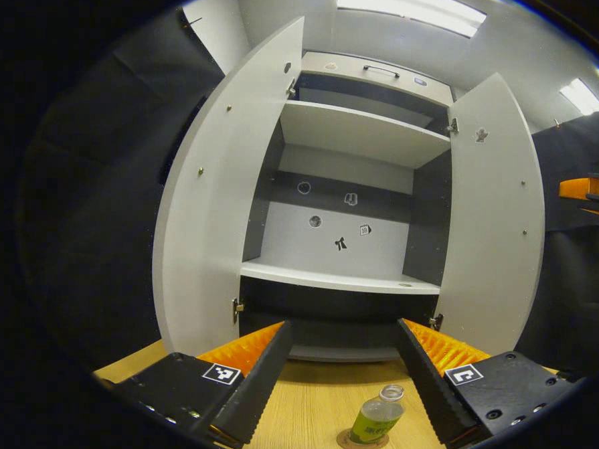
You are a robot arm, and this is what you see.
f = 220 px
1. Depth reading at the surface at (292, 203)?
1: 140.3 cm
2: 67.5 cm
2
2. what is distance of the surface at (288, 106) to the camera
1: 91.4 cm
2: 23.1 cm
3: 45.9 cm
3
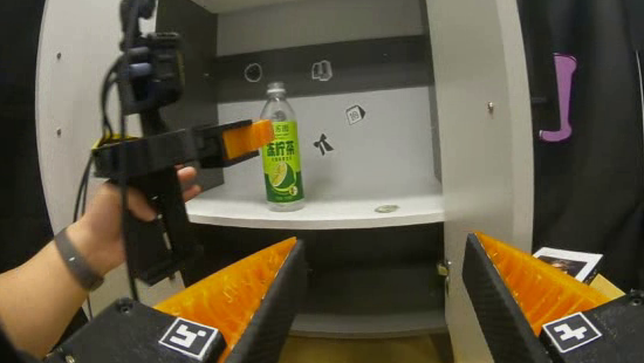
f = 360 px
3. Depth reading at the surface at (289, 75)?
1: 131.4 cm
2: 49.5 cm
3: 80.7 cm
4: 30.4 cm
3
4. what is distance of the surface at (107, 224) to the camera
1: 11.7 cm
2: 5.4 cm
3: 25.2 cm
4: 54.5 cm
3
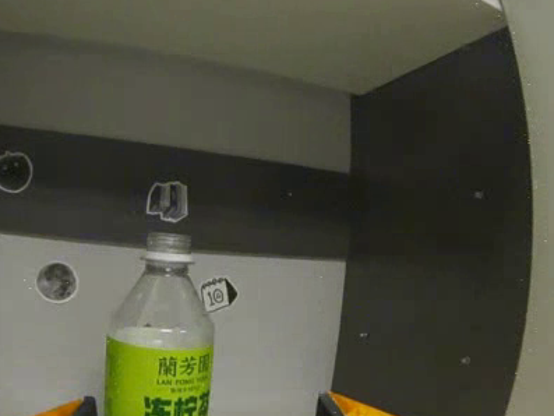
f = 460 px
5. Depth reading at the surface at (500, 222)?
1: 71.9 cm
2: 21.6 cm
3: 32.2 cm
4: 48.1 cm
3
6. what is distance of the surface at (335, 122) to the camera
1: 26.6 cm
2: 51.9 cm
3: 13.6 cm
2
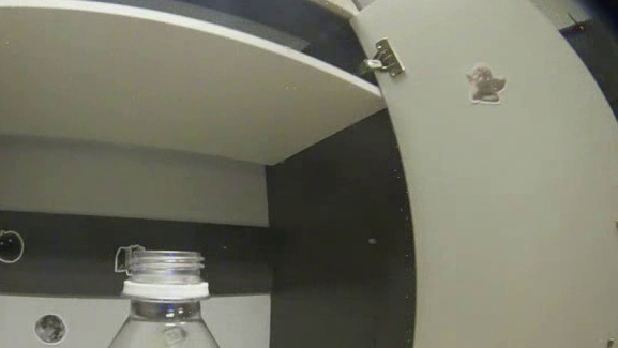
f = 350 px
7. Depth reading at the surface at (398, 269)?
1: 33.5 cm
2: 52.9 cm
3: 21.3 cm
1
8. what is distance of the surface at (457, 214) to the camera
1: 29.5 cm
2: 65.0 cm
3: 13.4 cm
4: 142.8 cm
1
